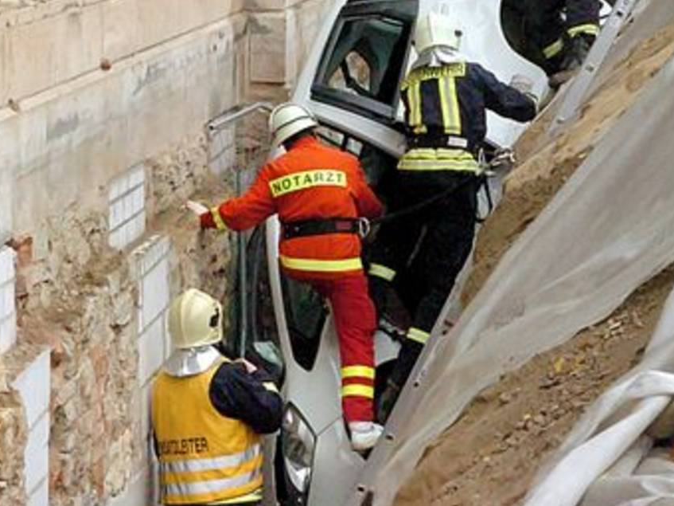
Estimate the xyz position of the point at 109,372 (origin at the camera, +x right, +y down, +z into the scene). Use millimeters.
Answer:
(-1032, 541, 14164)

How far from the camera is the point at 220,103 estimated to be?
61.2 ft

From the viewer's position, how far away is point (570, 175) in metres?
12.9

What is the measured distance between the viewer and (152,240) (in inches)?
612

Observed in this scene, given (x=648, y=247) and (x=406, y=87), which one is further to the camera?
(x=406, y=87)

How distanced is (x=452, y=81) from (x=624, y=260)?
723 cm

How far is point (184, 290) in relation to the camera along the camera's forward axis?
1645 cm

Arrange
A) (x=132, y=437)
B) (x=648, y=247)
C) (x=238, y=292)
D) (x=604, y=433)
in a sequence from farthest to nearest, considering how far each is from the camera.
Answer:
1. (x=238, y=292)
2. (x=132, y=437)
3. (x=648, y=247)
4. (x=604, y=433)

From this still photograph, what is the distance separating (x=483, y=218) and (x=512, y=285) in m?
5.58

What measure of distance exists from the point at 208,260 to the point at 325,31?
158 centimetres

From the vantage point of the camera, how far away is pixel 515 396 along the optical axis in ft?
31.5

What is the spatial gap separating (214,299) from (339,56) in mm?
1893

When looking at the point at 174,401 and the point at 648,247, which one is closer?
the point at 648,247

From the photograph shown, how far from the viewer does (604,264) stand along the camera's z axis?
32.4ft

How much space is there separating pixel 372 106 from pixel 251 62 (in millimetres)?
2357

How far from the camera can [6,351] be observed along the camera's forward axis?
12.2 metres

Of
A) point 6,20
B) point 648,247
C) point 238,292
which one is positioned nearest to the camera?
point 648,247

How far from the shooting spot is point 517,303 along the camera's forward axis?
430 inches

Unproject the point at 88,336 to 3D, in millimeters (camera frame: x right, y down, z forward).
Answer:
(-1073, 361, 13498)

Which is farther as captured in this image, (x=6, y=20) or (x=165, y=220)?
(x=165, y=220)

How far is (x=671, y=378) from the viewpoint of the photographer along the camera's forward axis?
6.99 m

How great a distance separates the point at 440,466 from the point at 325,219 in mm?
6500

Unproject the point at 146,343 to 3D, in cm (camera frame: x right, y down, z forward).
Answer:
(-94, 44, 1537)
